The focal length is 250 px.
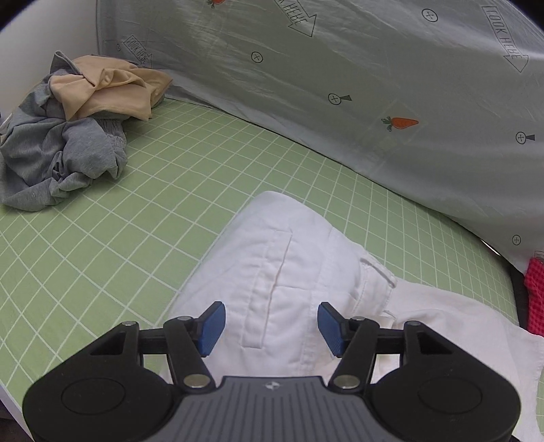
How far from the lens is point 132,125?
0.439 metres

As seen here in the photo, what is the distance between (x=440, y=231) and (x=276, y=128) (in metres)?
0.438

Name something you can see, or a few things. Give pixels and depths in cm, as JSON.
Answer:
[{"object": "carrot-print sheet", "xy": [374, 85], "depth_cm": 37.3}, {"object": "green grid mat", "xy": [143, 211], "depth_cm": 30.9}]

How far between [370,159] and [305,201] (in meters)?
0.222

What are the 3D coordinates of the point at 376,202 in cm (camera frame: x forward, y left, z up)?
(45.9, -20.5, 8.7)

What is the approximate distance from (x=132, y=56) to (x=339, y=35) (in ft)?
1.974

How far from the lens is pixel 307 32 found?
34.5 cm

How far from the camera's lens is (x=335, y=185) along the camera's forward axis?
17.93 inches

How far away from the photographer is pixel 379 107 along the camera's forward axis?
40.3 centimetres

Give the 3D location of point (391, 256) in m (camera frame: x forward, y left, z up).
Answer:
(0.372, -0.192, -0.017)

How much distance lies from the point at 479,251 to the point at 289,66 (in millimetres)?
627

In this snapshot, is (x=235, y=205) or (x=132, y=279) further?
(x=235, y=205)

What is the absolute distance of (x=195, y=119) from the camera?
1.643 feet

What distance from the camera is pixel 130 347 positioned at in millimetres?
72

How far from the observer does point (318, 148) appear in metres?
0.515

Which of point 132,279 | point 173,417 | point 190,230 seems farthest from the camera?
point 190,230

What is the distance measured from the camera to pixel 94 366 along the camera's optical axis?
55mm

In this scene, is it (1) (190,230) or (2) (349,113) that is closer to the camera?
(1) (190,230)
